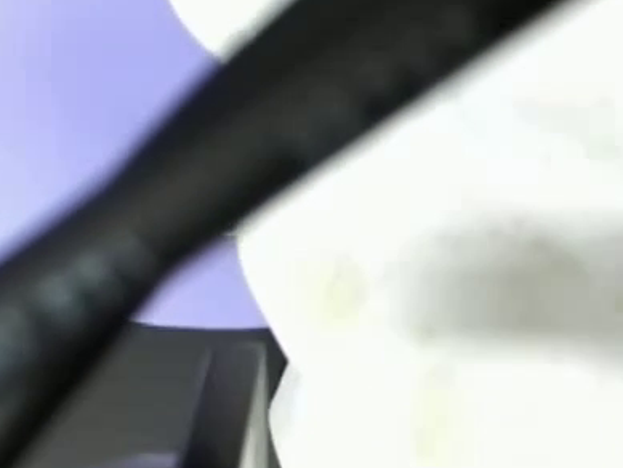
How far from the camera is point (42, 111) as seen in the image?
25.6 centimetres

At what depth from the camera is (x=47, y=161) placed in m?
0.264

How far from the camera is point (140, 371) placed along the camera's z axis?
1.011ft

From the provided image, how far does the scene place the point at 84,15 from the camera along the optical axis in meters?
0.240

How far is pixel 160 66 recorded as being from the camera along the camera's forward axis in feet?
0.810

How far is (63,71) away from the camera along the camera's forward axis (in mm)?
250

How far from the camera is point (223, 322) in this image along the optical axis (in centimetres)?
29.2

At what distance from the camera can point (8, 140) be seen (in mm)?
261
